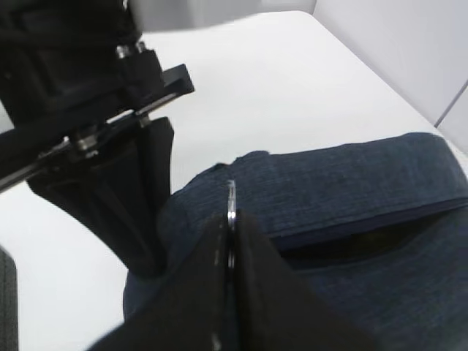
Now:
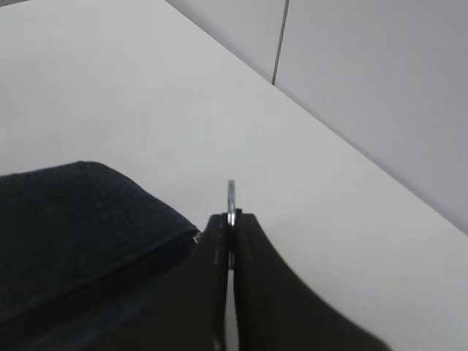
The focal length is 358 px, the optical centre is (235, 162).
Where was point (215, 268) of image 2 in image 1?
on the gripper
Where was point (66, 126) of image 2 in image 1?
[268, 126]
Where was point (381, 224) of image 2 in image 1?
out of view
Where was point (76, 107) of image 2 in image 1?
[273, 113]
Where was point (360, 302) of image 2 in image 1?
out of view
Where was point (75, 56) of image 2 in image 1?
[264, 71]
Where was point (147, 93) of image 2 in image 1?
[326, 112]
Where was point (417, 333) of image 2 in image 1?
out of view
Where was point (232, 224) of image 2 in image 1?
on the gripper
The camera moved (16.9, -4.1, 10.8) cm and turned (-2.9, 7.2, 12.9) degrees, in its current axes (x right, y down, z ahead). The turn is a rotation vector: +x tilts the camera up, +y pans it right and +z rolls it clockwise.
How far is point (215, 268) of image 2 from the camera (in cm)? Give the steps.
Same point in image 1: it moves with the camera, so can't triangulate
Depth ≈ 8.3 cm
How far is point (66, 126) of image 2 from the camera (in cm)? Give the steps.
Same point in image 1: (268, 126)
Lens distortion: small
Corrected for the turn = (268, 126) rotated by (2.9, -7.2, -12.9) degrees = (212, 106)
Shift in x = 212 − 66 = 146 px
Pixels from centre = 212 − 235 = -23 px
Depth = (focal length × move right − pixels from centre × move ahead) / shift = (358 × 16.9 − (-23) × 10.8) / 146 = (6050.2 − (-248.4)) / 146 = 6298.6 / 146 = 43.1 cm
